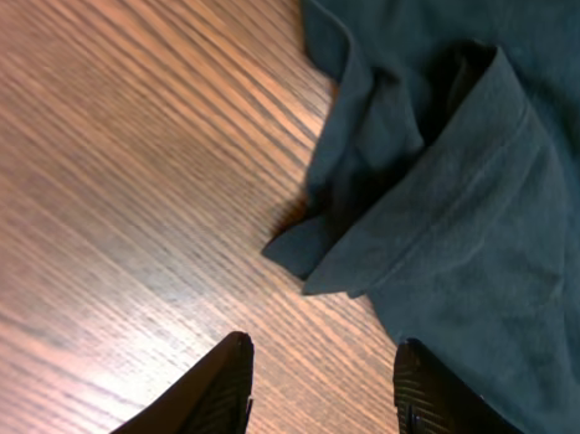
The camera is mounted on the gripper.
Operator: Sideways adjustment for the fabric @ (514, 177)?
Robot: About 8.5 cm right, I think.
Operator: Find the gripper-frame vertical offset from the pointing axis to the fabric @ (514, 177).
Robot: Go 0.6 cm up.
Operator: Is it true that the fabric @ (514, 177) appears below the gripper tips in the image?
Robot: No.
